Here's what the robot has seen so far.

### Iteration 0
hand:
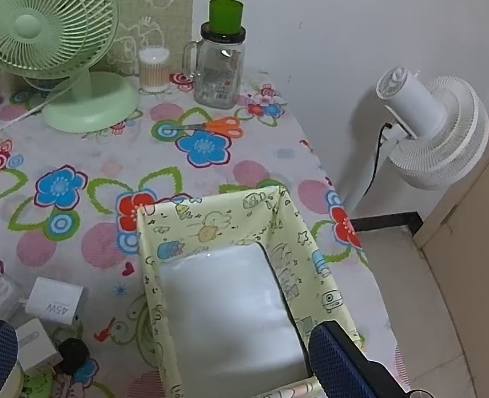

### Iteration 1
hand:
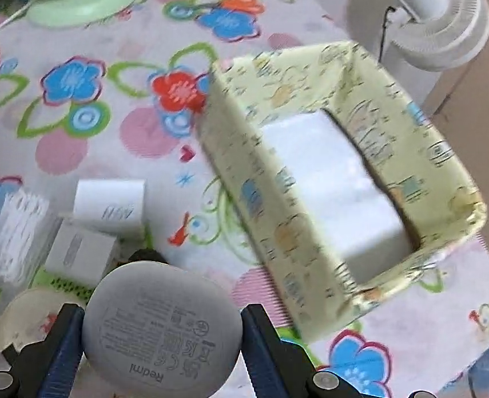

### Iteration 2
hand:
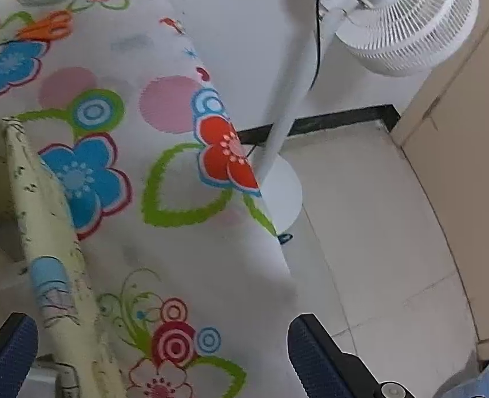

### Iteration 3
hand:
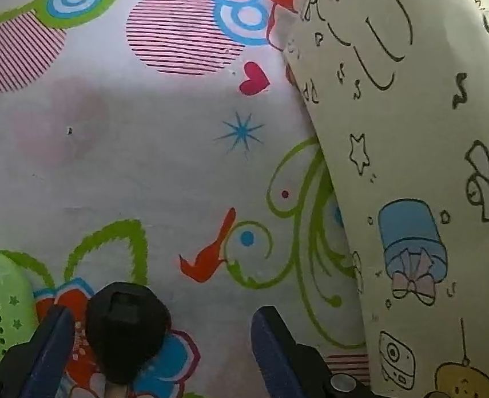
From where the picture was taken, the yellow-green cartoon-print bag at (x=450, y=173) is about 0.067 meters away.
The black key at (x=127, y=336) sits 0.117 meters from the camera.
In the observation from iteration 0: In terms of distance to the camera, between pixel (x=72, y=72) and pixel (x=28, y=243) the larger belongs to pixel (x=72, y=72).
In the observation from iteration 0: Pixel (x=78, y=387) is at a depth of 0.280 meters.
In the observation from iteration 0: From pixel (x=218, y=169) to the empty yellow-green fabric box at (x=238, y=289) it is 0.192 meters.
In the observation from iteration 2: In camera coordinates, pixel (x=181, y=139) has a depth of 0.265 meters.
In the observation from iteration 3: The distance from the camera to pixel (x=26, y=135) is 0.135 meters.
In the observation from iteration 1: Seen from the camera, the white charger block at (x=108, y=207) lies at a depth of 0.256 meters.
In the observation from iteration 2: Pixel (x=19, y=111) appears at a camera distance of 0.256 meters.
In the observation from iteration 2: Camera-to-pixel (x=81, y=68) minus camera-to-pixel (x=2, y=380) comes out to 0.217 meters.
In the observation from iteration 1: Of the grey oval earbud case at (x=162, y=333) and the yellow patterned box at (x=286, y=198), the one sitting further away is the yellow patterned box.
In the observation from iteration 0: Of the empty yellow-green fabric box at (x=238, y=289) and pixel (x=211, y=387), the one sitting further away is the empty yellow-green fabric box at (x=238, y=289).
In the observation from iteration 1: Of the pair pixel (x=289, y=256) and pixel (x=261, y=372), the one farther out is pixel (x=289, y=256).
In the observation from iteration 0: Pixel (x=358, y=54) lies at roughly 0.762 meters from the camera.
